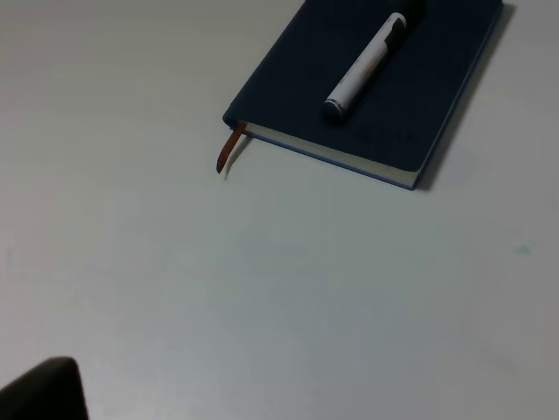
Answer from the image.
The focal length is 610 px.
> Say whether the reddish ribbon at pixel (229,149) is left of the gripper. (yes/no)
Yes.
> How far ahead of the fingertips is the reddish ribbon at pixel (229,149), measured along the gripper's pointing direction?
The reddish ribbon at pixel (229,149): 12.7 inches.
